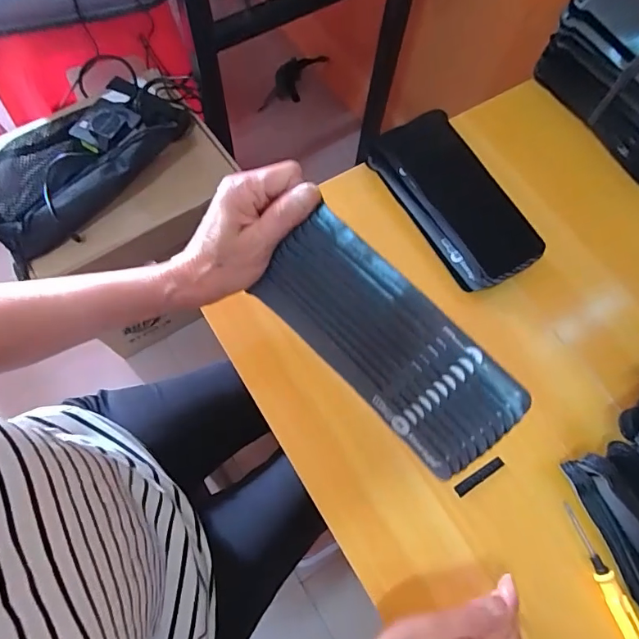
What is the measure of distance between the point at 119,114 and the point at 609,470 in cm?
72.7

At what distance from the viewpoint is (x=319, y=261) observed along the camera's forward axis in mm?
303

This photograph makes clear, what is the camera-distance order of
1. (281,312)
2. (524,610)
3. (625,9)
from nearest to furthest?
(281,312) → (524,610) → (625,9)

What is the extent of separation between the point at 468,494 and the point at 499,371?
193 millimetres

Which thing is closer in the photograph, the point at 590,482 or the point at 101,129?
the point at 590,482

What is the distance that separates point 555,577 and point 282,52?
1272 millimetres

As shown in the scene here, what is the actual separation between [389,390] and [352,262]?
8.7 centimetres

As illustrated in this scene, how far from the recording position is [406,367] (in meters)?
0.289

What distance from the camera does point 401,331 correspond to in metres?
0.293

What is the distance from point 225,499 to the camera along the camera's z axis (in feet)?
1.656

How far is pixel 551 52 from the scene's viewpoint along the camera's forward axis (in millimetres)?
556

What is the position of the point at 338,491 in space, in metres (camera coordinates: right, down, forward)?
(0.018, 0.158, 0.418)

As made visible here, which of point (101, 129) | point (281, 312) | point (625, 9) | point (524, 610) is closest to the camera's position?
point (281, 312)

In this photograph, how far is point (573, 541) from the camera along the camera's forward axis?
0.403 m

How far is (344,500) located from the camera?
41.5 cm

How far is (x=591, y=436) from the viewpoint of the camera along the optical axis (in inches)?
17.33

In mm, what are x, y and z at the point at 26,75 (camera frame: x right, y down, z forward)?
(-561, -467, 871)

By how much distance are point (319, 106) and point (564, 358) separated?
1088 millimetres

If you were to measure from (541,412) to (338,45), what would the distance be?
3.580 feet

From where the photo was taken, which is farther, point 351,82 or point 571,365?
point 351,82

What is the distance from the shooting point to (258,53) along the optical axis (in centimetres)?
121.4

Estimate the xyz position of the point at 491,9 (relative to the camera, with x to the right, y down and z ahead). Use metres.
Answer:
(0.262, -0.473, 0.693)
